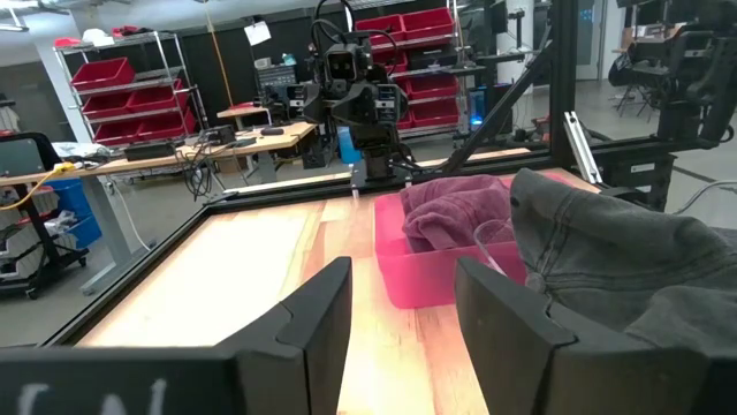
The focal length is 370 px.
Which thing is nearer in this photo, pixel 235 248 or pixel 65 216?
pixel 235 248

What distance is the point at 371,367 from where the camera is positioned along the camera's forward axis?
0.33 m

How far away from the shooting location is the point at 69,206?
8.188 feet

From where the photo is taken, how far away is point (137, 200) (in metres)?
3.40

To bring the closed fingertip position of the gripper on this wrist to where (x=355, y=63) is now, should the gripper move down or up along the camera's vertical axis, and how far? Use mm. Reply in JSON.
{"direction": "up", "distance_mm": 244}

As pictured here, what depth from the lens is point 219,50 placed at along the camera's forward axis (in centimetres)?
346.7

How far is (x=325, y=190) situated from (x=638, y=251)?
0.59 meters

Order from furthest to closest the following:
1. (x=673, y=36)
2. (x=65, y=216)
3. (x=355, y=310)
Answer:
(x=65, y=216)
(x=673, y=36)
(x=355, y=310)

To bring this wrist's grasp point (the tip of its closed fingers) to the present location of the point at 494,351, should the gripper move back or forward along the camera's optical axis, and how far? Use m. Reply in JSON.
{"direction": "back", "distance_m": 0.030}

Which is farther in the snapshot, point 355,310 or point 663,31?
point 663,31

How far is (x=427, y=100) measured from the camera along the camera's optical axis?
11.815 ft

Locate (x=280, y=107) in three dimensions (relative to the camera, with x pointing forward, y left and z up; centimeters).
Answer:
(298.8, 73.3, 82.5)

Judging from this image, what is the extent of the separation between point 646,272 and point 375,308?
0.815 feet

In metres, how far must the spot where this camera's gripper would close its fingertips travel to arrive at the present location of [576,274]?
0.21

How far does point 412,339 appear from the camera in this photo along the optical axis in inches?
13.84

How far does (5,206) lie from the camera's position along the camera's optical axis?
77.25 inches

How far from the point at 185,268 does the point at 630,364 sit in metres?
0.61

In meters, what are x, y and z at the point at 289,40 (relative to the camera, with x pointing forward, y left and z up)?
(3.588, 0.794, 1.639)

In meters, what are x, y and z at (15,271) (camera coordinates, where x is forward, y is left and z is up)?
(2.107, 2.034, -0.347)

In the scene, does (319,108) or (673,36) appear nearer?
(319,108)

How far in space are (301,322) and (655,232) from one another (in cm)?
26.8

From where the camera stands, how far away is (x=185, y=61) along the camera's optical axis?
11.416 feet

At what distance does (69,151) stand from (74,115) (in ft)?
5.83

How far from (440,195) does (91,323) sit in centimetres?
45.6

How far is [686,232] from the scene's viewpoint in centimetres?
23.7

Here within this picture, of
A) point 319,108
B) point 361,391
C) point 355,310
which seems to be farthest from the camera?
point 319,108

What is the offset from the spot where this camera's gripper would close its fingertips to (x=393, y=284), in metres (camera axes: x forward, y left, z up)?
(0.278, -0.012, -0.057)
